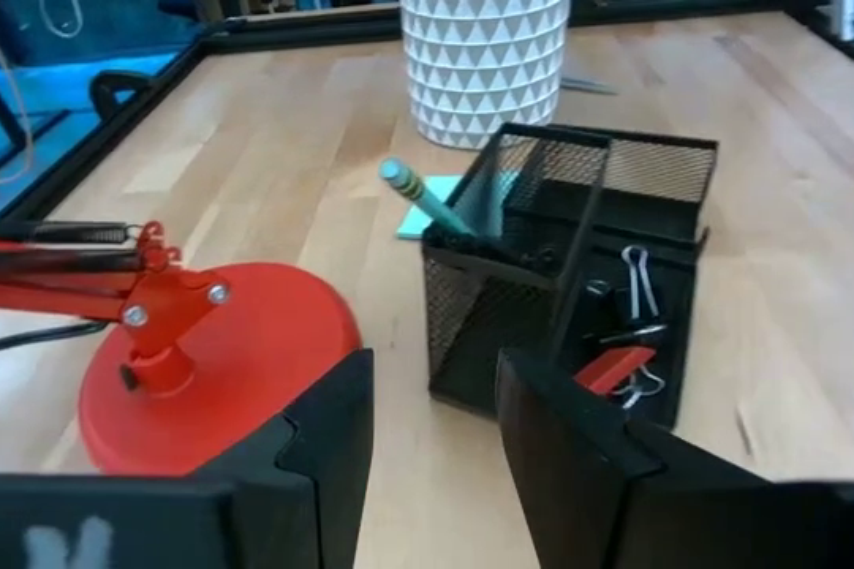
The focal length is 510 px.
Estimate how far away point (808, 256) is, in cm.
29.8
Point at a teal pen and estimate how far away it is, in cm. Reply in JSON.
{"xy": [397, 174], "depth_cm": 14.6}
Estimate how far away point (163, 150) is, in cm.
49.5
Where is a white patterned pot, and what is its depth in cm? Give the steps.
Pixel: (483, 45)
Edges: (408, 74), (559, 74)
Apparent size = 559 - 408 = 151 px
Actual size: about 11.9 cm
Depth = focal length * actual size / apparent size = 510 * 11.9 / 151 = 40.2 cm
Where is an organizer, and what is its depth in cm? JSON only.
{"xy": [570, 195], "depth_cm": 26.7}
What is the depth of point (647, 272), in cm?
25.6
